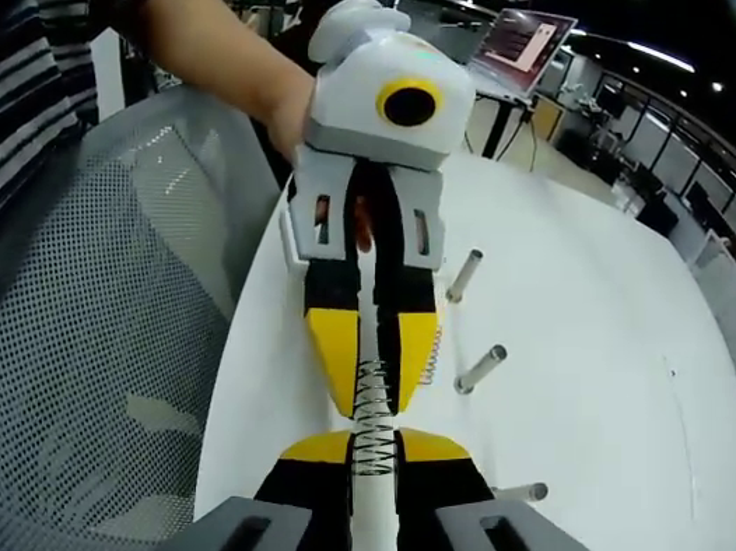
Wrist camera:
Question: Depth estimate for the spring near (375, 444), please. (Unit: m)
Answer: Approx. 0.119 meters.

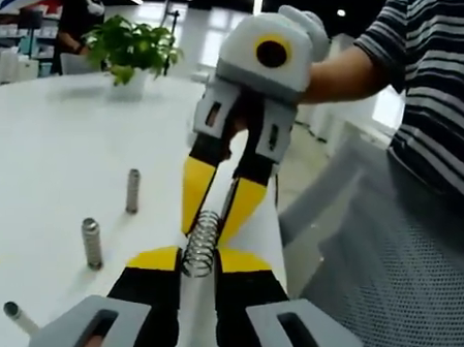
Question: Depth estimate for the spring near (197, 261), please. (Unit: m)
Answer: Approx. 0.104 meters.

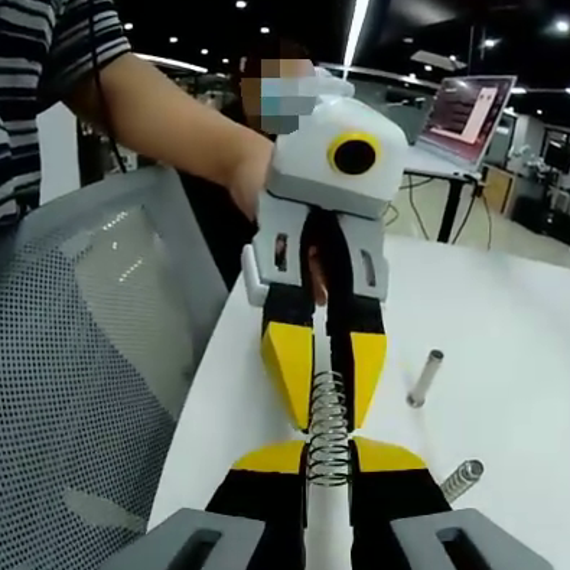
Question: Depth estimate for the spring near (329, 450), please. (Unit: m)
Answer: Approx. 0.116 meters.

